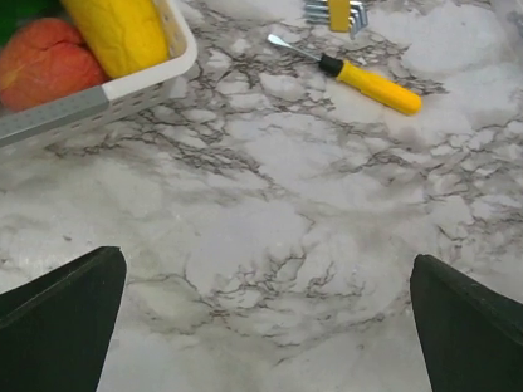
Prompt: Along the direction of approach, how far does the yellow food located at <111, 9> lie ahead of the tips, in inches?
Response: 7.9

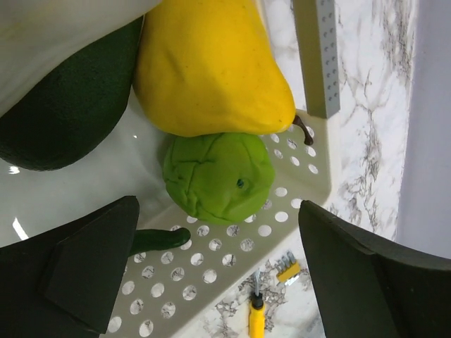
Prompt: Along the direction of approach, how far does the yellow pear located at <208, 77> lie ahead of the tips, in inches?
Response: 0.9

